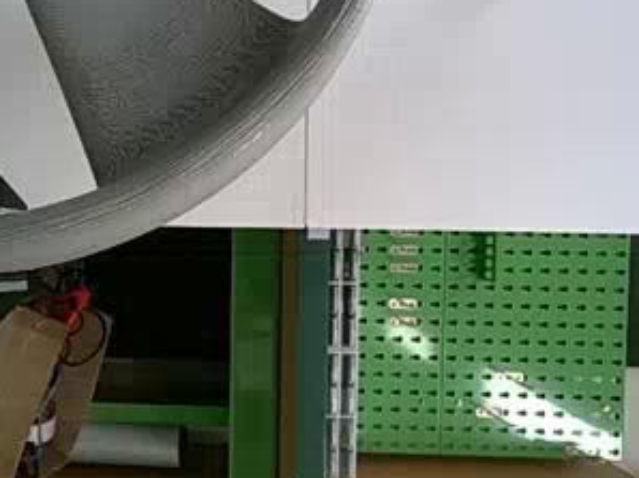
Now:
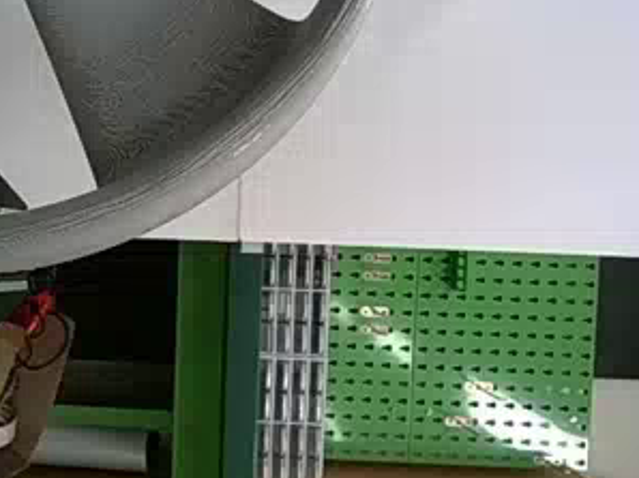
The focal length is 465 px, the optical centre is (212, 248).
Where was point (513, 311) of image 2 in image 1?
[543, 301]
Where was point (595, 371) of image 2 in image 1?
[627, 360]
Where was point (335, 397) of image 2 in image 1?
[365, 390]
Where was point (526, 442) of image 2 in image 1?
[558, 432]
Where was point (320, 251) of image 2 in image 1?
[349, 244]
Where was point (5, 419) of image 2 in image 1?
[45, 416]
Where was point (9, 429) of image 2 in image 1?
[50, 426]
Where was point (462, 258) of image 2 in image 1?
[490, 248]
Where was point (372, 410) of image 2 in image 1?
[401, 402]
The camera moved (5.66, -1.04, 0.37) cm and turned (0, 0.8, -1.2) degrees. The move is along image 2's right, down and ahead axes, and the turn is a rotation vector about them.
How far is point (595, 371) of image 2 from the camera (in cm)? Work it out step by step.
Same point in image 1: (627, 360)
Lens distortion: too large to triangulate
Depth by eye: about 132.9 cm
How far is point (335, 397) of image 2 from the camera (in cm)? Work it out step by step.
Same point in image 1: (365, 390)
Lens distortion: small
Without the rotation = (365, 390) rotated by (0, -0.8, 1.2) degrees = (355, 392)
Parallax in x = 355 - 335 = 20 px
Pixels from centre = 355 - 212 = 143 px
Depth = (focal length * move right - pixels from centre * move ahead) / parallax = (465 * 5.66 - 143 * 0.37) / 20 = (2631.9 - 52.91) / 20 = 2578.99 / 20 = 128.9 cm
